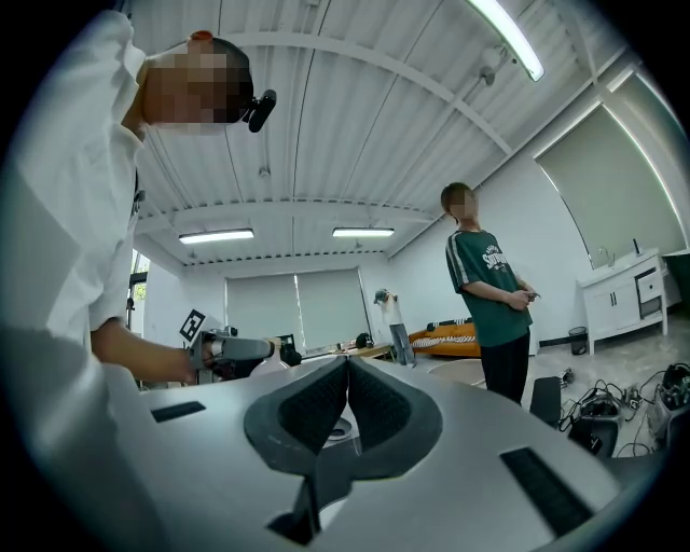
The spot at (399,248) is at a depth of 421 centimeters.
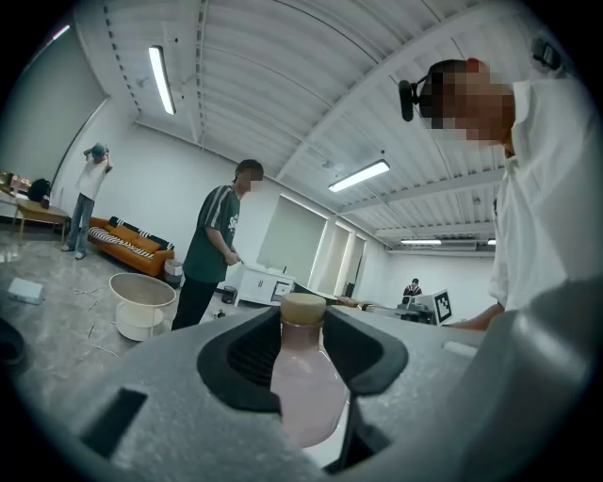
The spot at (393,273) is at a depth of 448 centimeters.
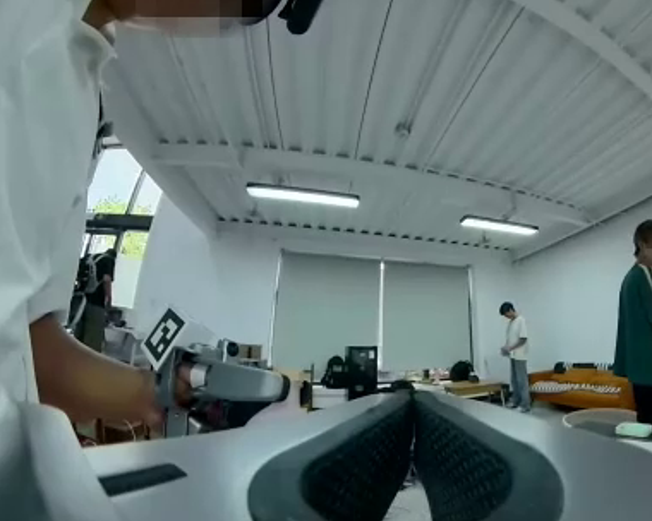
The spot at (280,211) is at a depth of 398 centimeters.
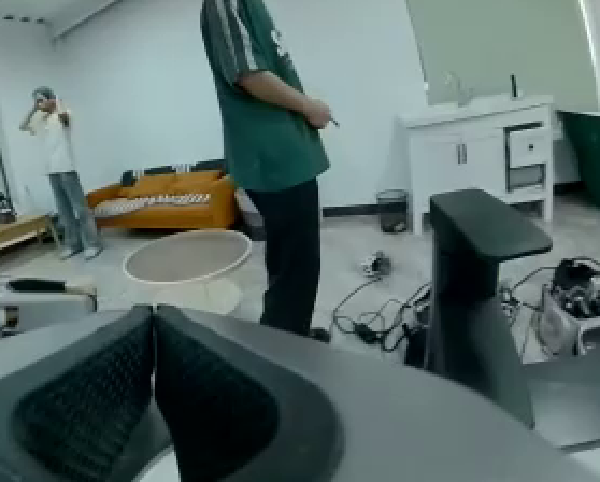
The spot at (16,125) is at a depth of 265 centimeters.
